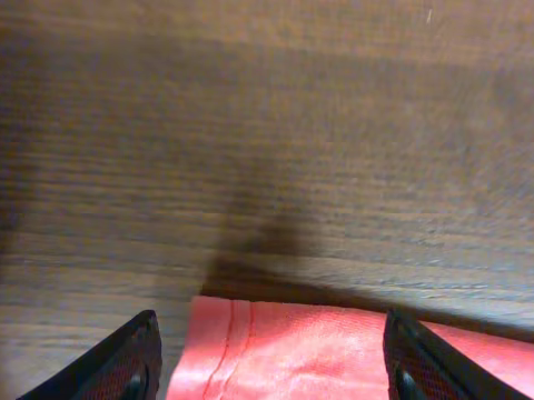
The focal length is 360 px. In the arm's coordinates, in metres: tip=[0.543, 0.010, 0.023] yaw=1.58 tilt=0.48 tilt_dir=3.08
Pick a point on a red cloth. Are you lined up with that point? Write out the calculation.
Red cloth: at (272, 350)
Going straight down, the gripper lands at: (268, 306)
Error right in the picture: about 0.002 m
Error up in the picture: about -0.014 m
Picture right, in the arm's axes = (cos(yaw), sin(yaw)) = (cos(1.58), sin(1.58)) = (-0.009, 1.000)
Picture up, in the arm's axes = (-sin(yaw), cos(yaw)) = (-1.000, -0.009)
Move = error right * picture right + error up * picture up = 0.002 * (-0.009, 1.000) + (-0.014) * (-1.000, -0.009) = (0.014, 0.002) m
Target = tip + move = (0.543, 0.010) + (0.014, 0.002) = (0.557, 0.012) m
Distance to move = sqrt(0.014^2 + 0.002^2) = 0.014 m
Lined up (within 0.02 m)? 0.014 < 0.02, so yes
